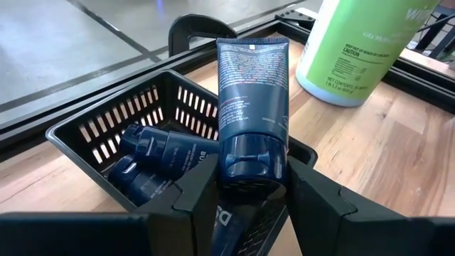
If the dark blue printed tube @ x=253, y=61 and the tall pale-green cylinder @ x=364, y=30 swapped places, would the dark blue printed tube @ x=253, y=61 end up farther left in the picture?

no

To centre the tall pale-green cylinder @ x=364, y=30 in the frame, would a right or left pan of the camera help?

right

